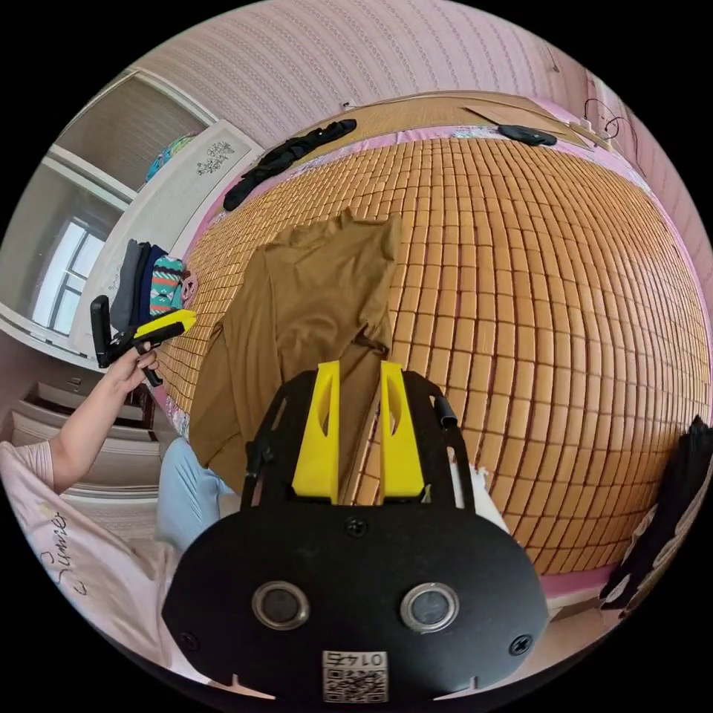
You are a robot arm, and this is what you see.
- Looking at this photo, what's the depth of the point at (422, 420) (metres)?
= 0.081
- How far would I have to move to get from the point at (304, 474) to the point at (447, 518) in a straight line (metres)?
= 0.045
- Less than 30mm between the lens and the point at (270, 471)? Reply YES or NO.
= NO
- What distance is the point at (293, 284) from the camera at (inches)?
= 14.6
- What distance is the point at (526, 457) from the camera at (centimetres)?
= 16.6
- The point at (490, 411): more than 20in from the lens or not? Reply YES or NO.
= NO
